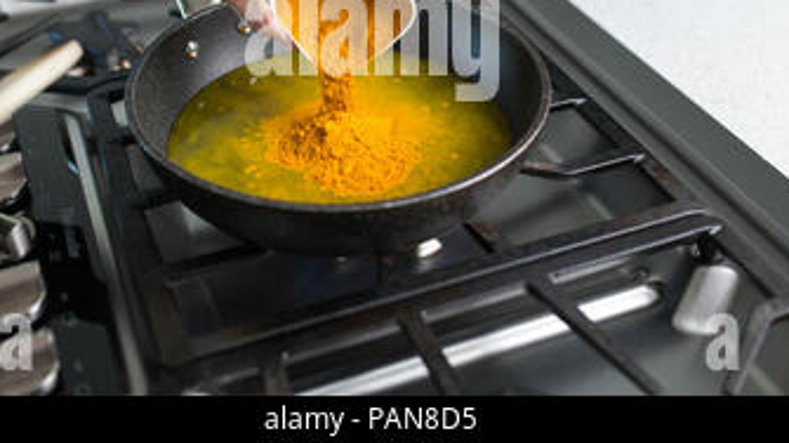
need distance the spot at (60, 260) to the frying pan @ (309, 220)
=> 0.195 meters
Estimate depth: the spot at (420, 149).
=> 1.151 meters
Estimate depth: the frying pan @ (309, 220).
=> 0.987 meters
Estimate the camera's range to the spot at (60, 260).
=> 1.064 meters
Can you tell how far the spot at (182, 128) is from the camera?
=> 1.194 meters
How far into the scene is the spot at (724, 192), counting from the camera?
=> 1.113 meters
